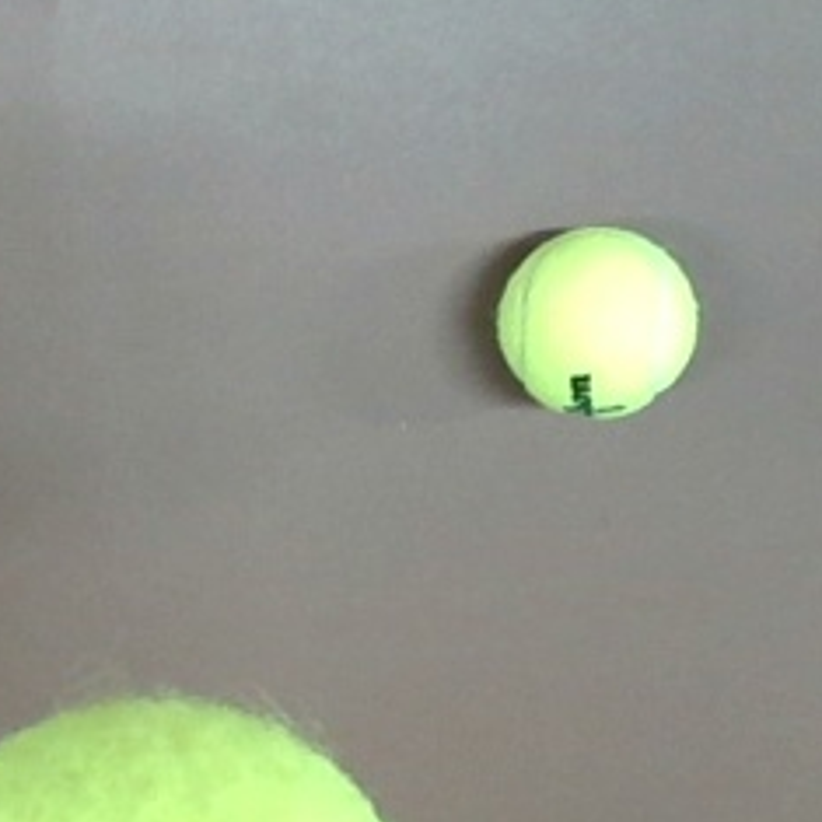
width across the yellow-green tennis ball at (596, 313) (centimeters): 6.6
